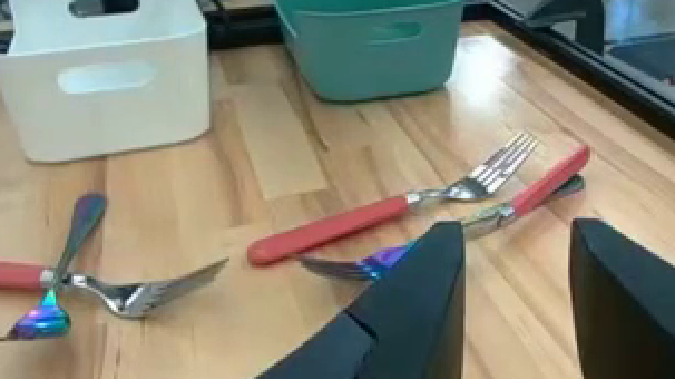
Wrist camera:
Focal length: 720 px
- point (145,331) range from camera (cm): 36.8
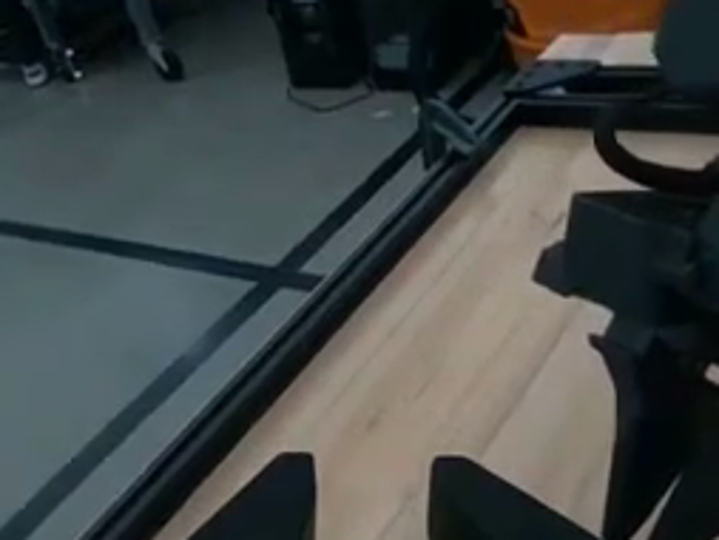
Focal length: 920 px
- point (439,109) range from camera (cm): 72.4
